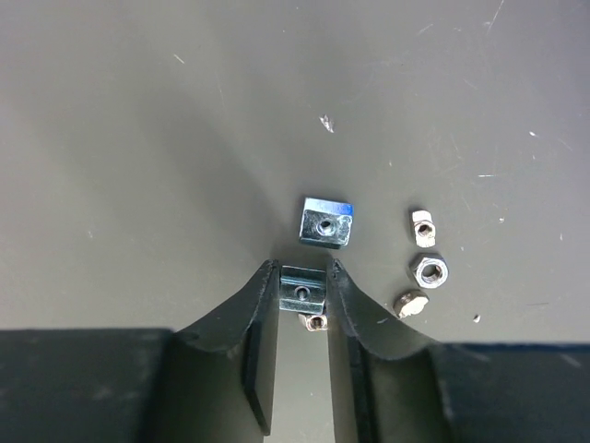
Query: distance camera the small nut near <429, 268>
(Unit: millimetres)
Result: 150 millimetres
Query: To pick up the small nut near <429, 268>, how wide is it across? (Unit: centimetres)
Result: 1.5 centimetres
